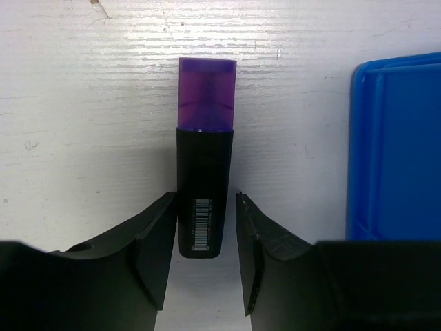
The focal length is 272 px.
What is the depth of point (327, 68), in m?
0.136
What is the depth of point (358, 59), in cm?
13.5
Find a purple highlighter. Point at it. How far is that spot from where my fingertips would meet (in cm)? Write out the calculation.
Where the fingertips would meet: at (205, 198), depth ~ 14.9 cm
Purple highlighter: at (205, 158), depth ~ 13.0 cm
Forward = object depth - fingertip depth = 13.0 - 14.9 = -1.9 cm
Right of the fingertips ~ 0.1 cm
Down from the fingertips ~ -2.1 cm
Distance = sqrt(forward**2 + right**2 + down**2) = sqrt((-1.9)**2 + 0.1**2 + (-2.1)**2) = 2.8 cm
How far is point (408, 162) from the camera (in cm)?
10.8
